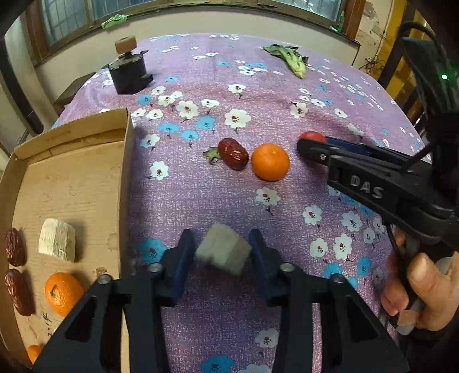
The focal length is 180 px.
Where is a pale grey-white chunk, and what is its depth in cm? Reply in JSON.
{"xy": [224, 250], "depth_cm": 9.8}
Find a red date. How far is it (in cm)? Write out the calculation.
Pixel: (233, 153)
Endpoints: (220, 141), (245, 166)
Apparent size = √((245 − 220)² + (166 − 141)²) = 35 px
Actual size ≈ 3.1 cm
Depth = focal length × actual size ÷ apparent size = 180 × 3.1 ÷ 35 = 15.9 cm
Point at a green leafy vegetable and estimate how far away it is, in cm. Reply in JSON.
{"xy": [290, 59], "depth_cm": 28.0}
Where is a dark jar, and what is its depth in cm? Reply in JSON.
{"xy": [129, 72], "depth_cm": 19.0}
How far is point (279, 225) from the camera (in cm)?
13.3
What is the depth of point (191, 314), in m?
0.10
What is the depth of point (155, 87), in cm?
22.2
